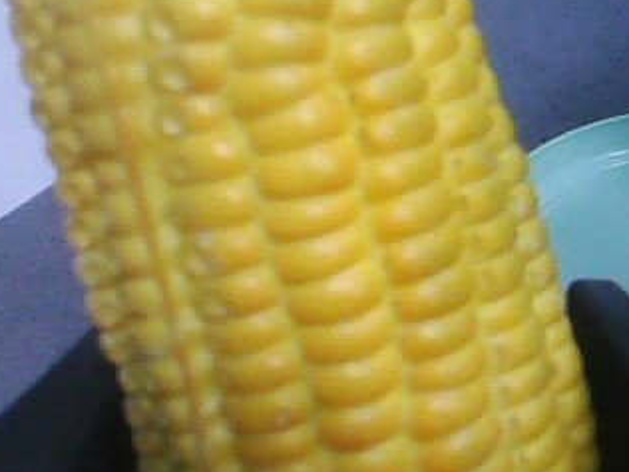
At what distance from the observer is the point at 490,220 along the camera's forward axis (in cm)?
9.1

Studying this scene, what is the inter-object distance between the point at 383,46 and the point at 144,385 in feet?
0.124

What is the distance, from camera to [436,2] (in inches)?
3.47

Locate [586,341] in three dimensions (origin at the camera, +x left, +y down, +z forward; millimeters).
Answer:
(-28, 11, 102)

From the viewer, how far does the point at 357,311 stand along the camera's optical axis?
0.085 metres

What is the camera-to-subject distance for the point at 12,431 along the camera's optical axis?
91 millimetres

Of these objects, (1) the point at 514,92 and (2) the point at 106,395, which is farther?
(1) the point at 514,92

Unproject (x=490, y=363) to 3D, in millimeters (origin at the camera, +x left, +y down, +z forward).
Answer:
(-16, 11, 90)

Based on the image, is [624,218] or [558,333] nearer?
[558,333]

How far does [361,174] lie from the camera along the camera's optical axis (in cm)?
8.4

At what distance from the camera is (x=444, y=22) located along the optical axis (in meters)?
0.089

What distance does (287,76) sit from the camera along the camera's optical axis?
0.266ft

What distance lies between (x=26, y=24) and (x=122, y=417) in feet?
0.120

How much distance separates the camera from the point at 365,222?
0.084m

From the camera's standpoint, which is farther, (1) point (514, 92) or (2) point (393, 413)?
(1) point (514, 92)

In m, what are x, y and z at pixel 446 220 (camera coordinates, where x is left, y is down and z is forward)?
(-0.012, -0.001, 0.087)

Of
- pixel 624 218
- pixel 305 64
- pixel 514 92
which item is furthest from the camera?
pixel 514 92

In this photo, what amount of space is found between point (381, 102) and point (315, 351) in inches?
0.86

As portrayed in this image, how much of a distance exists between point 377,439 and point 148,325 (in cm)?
2.2

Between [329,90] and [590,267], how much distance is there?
16.60 inches

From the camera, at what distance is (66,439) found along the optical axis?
87mm

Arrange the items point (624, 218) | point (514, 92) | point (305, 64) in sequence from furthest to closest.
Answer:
point (514, 92)
point (624, 218)
point (305, 64)
